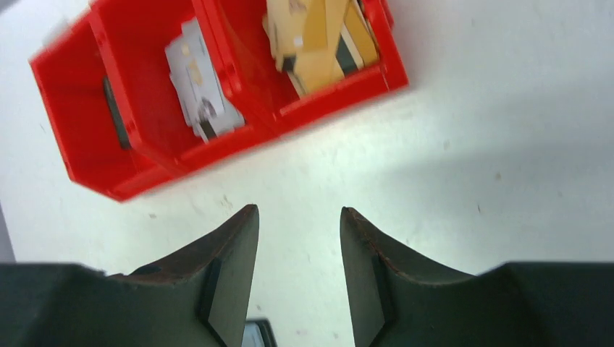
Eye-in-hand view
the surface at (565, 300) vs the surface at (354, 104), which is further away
The surface at (354, 104).
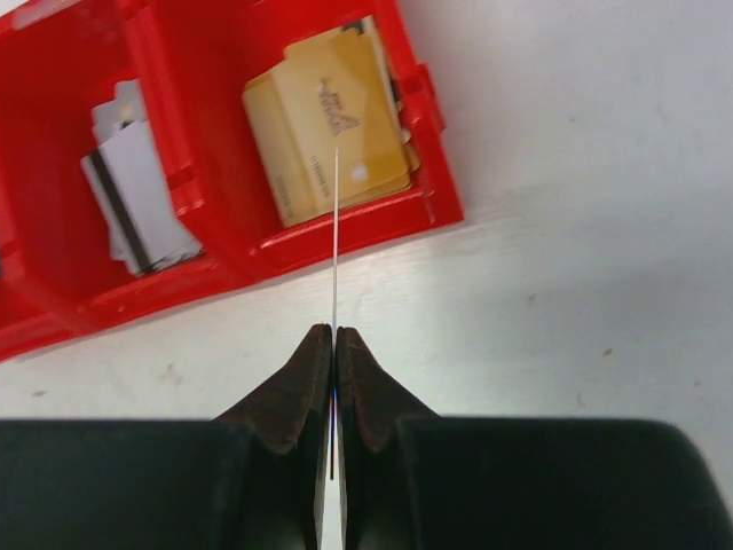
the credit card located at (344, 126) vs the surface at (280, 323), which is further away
The surface at (280, 323).
